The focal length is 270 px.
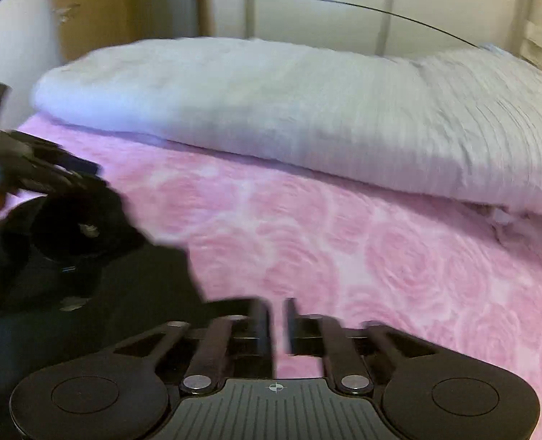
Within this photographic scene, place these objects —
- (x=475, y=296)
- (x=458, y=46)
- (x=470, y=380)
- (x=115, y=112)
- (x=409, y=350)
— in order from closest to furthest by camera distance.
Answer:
1. (x=470, y=380)
2. (x=409, y=350)
3. (x=475, y=296)
4. (x=115, y=112)
5. (x=458, y=46)

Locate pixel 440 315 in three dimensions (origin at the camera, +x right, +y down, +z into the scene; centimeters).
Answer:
(19.5, 10.7, 24.4)

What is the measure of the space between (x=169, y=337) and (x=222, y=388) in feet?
0.095

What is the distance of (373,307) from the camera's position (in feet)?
0.843

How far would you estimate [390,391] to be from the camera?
47 mm

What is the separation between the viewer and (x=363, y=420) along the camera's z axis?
40 mm

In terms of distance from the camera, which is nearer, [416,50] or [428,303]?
[428,303]

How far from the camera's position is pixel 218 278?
0.927 feet

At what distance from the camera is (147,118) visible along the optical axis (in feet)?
1.550

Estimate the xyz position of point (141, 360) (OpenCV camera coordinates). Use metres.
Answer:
(-0.035, 0.038, 0.058)

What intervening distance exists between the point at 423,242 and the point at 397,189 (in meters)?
0.093

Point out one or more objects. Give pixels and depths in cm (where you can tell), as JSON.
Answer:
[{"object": "pink sheet", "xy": [348, 242], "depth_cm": 30.7}, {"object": "black garment", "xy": [96, 264]}]

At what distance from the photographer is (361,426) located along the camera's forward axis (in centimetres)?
3.8

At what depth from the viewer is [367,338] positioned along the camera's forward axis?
0.254 ft

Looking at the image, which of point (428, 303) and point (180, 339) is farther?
point (428, 303)

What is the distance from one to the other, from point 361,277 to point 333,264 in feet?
0.116

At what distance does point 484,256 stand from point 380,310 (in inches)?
7.87

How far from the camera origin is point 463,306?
0.811ft
